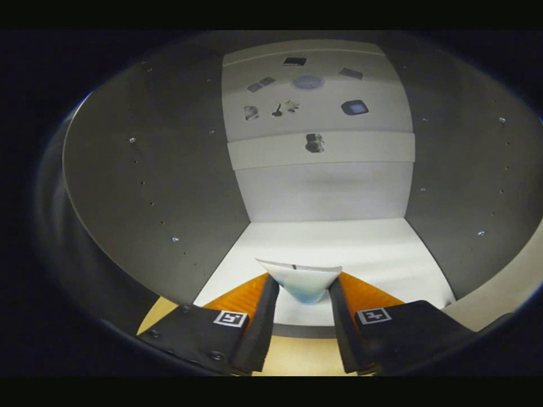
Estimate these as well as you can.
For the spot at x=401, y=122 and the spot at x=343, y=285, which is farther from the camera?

the spot at x=401, y=122

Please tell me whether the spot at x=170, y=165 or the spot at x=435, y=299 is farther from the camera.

the spot at x=170, y=165

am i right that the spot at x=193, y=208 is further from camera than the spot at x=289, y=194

nope

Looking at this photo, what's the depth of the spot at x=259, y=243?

around 35.6 cm

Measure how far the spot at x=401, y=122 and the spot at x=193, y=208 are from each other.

around 41.8 cm

